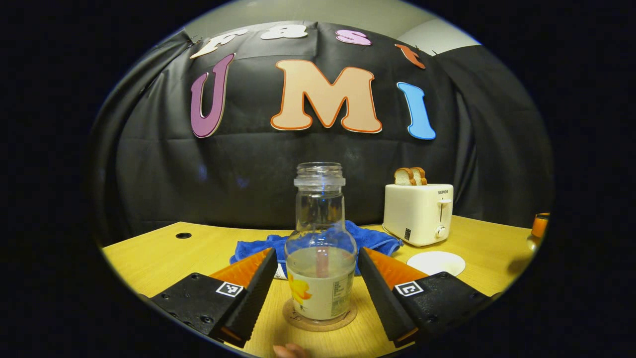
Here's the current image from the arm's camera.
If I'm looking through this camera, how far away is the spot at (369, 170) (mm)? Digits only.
469
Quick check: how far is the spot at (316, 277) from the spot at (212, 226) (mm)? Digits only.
516
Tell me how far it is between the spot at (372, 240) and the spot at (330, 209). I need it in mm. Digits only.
236
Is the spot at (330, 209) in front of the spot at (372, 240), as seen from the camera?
Yes.
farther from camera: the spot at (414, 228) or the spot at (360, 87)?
spot at (360, 87)
